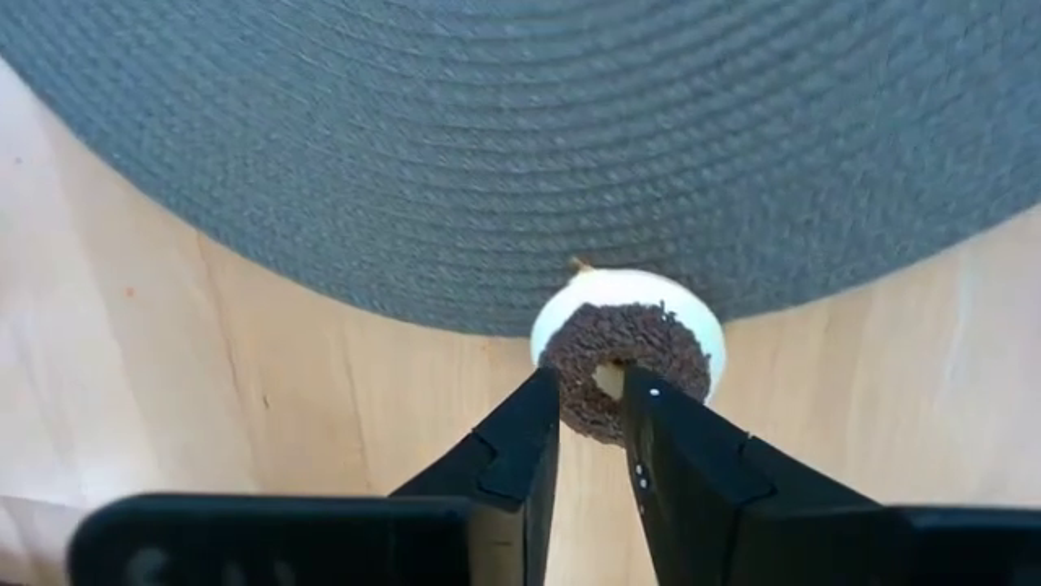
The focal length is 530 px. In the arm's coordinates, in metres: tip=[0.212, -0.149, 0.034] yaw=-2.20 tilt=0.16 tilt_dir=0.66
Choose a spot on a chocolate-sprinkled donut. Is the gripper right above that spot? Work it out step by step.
Chocolate-sprinkled donut: pixel (631, 354)
Spot straight below the gripper: (580, 350)
Offset right in the picture ≈ 0.012 m
Offset up in the picture ≈ -0.001 m
Picture right, in the arm's axes = (cos(yaw), sin(yaw)) = (cos(-2.20), sin(-2.20)) = (-0.589, -0.808)
Picture up, in the arm's axes = (-sin(yaw), cos(yaw)) = (0.808, -0.589)
Move = offset right · picture right + offset up · picture up = 0.012 · (-0.589, -0.808) + (-0.001) · (0.808, -0.589) = (-0.008, -0.009) m
Target = tip + move = (0.212, -0.149) + (-0.008, -0.009) = (0.204, -0.158) m
Distance to move = √((-0.008)² + (-0.009)²) = 0.012 m
Lined up (within 0.02 m)? 0.012 < 0.02, so yes
